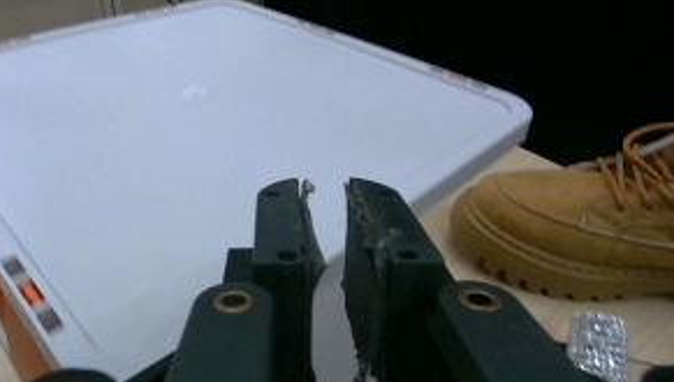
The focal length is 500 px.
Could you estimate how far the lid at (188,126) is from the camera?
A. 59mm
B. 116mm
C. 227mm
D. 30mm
C. 227mm
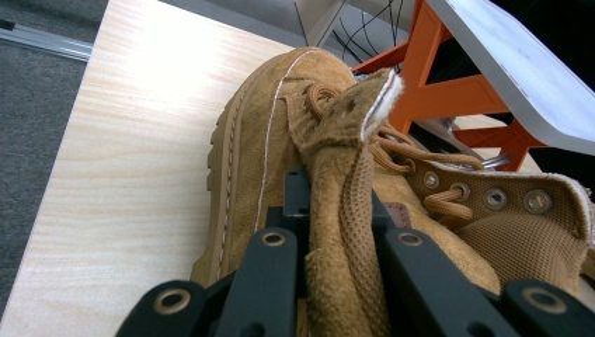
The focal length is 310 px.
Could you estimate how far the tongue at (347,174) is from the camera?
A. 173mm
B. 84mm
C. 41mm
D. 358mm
B. 84mm
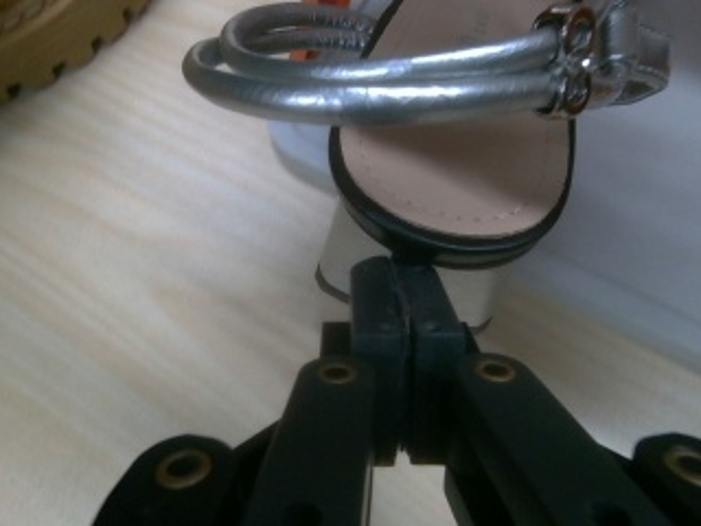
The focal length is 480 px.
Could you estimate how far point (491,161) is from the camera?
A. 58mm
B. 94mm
B. 94mm
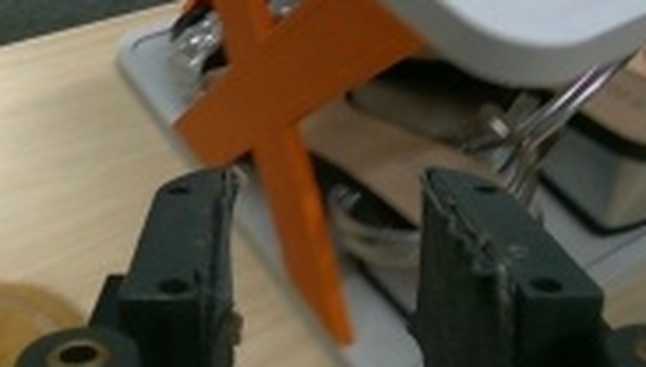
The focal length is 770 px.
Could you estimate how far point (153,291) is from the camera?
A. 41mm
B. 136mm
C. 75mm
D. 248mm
C. 75mm
